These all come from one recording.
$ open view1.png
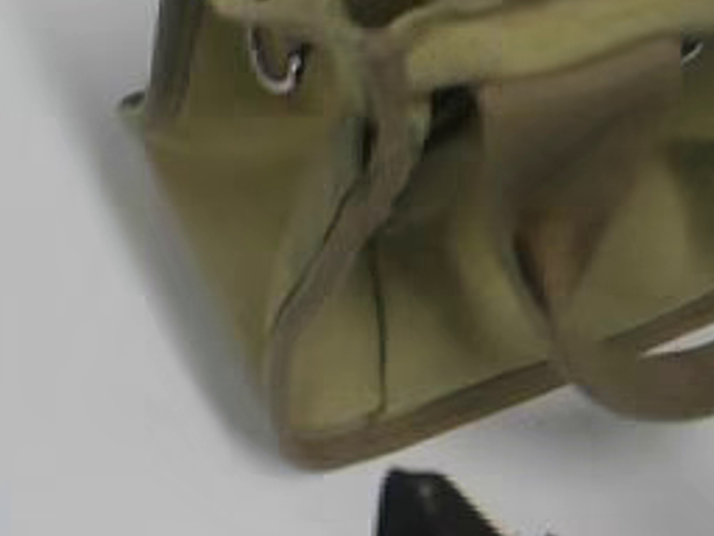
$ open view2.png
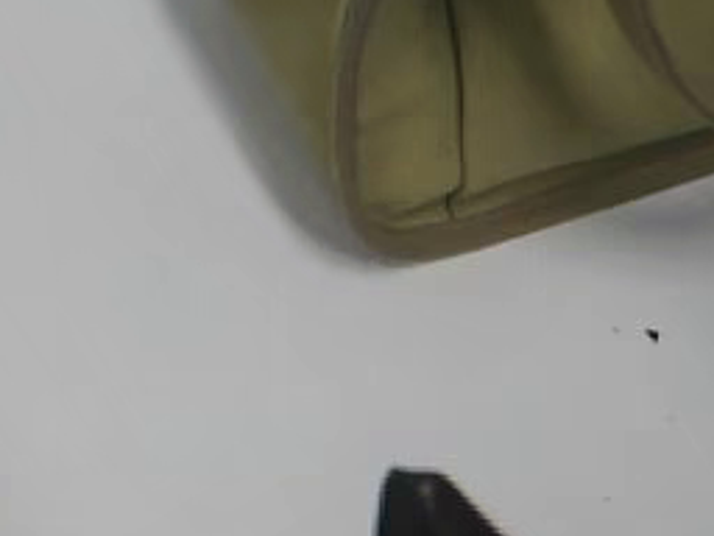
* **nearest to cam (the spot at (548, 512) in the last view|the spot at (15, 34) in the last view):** spot at (548, 512) in the last view
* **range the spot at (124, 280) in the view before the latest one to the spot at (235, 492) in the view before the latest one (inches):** 3.2
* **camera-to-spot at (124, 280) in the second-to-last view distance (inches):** 18.1
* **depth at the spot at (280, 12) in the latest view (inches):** 16.7
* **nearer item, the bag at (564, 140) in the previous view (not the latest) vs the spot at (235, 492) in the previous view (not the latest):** bag at (564, 140) in the previous view (not the latest)
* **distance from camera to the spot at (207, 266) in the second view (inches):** 15.8
